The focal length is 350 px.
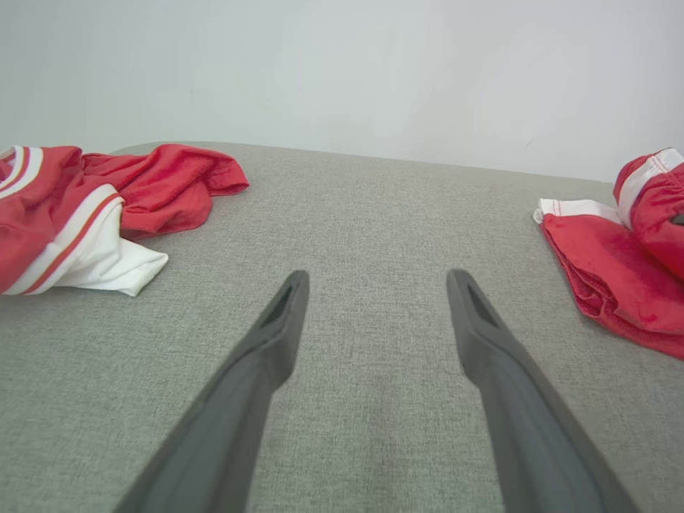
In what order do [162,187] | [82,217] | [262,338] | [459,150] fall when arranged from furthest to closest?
[459,150] > [162,187] > [82,217] > [262,338]

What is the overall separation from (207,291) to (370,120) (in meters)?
0.448

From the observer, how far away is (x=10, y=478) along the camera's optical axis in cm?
14.5

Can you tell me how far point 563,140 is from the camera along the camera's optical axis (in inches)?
22.25

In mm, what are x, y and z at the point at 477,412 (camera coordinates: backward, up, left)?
(-164, -75, -65)

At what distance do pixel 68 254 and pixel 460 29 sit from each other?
1.803ft

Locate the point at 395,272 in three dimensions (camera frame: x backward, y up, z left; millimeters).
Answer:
(-232, -11, -36)

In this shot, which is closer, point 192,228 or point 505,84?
point 192,228

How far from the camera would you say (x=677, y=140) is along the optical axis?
0.547 metres

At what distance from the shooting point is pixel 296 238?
25.9 cm

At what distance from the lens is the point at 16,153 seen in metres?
0.241

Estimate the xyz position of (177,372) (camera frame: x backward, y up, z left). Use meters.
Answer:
(-0.180, -0.057, 0.081)

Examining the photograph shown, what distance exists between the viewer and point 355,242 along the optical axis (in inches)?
10.09

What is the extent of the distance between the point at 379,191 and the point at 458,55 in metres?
0.335

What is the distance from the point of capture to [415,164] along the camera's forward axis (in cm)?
40.5

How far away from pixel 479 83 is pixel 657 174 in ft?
1.218

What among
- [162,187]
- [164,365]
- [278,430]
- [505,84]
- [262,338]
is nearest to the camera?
[262,338]

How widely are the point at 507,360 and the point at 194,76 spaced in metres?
0.631

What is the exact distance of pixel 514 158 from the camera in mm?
589

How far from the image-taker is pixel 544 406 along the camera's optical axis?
5.9cm

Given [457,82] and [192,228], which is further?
[457,82]

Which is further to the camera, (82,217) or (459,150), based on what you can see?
(459,150)

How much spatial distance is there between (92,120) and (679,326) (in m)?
0.793
